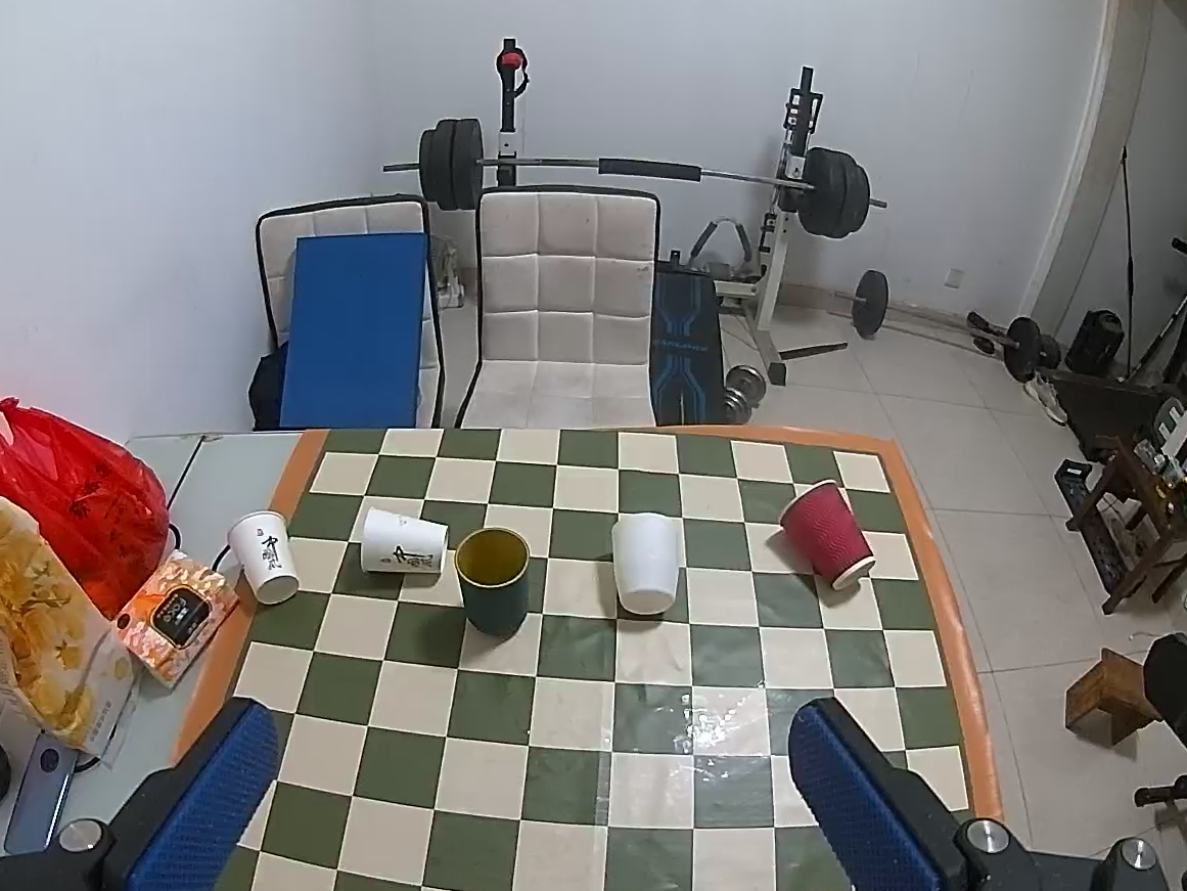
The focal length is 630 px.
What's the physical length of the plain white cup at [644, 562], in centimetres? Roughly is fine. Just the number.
11
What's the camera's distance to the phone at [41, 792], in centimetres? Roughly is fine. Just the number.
50
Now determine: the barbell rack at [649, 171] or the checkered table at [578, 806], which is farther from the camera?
barbell rack
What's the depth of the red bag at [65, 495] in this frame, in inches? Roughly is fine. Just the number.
23
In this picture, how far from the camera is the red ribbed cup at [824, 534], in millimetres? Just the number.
660
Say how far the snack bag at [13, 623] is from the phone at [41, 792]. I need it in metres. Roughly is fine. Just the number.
0.25
